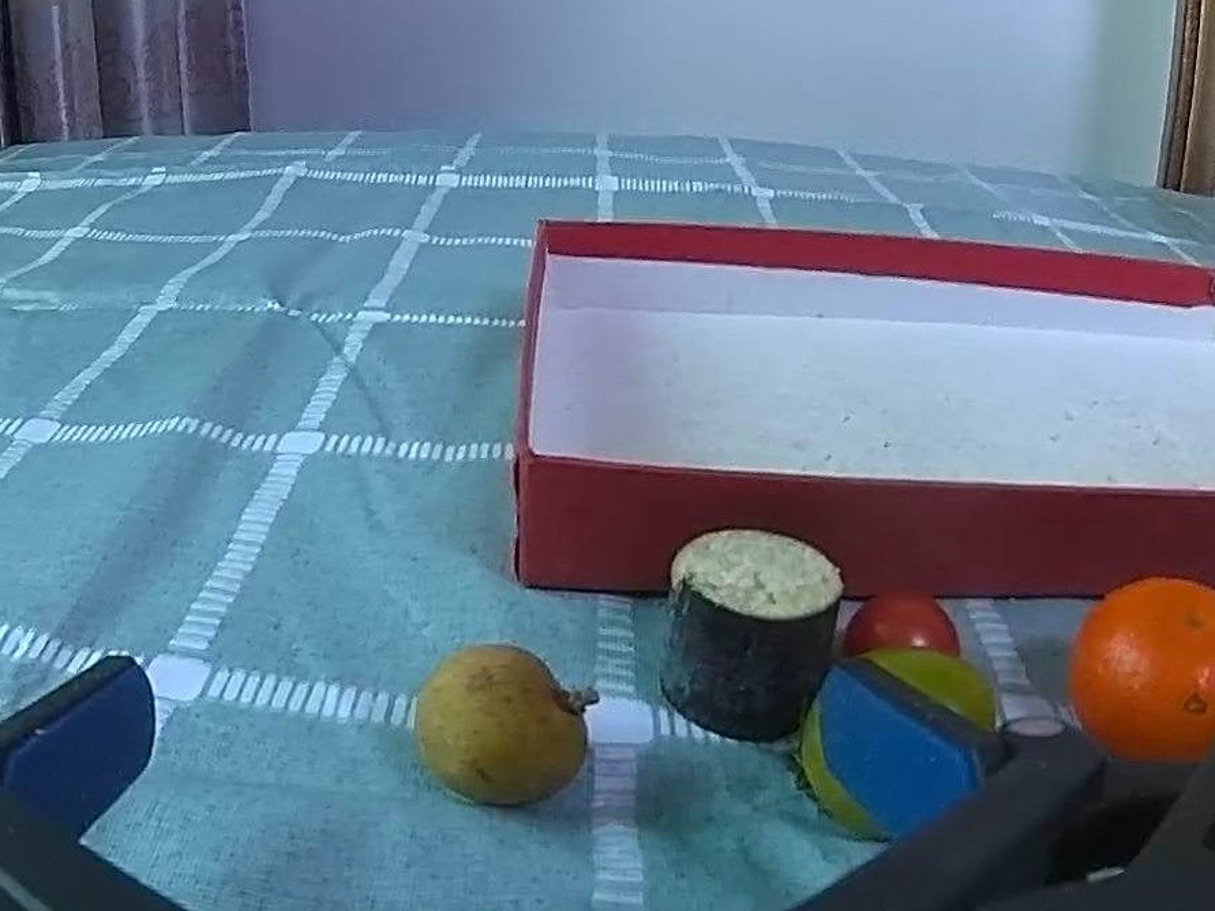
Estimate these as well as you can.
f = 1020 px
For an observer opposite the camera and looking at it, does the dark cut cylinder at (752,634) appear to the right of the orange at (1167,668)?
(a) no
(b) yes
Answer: b
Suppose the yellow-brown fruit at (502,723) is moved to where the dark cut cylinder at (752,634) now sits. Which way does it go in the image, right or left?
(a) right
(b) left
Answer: a
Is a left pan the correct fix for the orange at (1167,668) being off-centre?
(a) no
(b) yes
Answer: a
